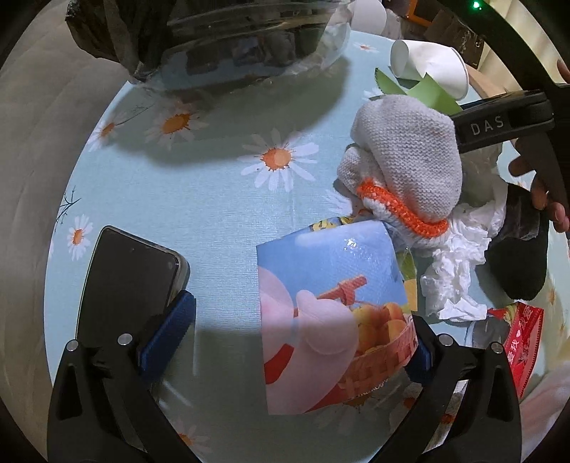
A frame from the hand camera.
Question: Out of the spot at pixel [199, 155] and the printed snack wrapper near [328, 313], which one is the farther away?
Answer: The spot at pixel [199, 155].

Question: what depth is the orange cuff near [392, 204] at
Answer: 9 cm.

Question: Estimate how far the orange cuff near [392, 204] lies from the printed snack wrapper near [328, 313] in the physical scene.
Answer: 6 cm.

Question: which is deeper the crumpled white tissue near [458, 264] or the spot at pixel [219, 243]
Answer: The spot at pixel [219, 243].

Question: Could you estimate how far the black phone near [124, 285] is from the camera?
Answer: 10 cm.

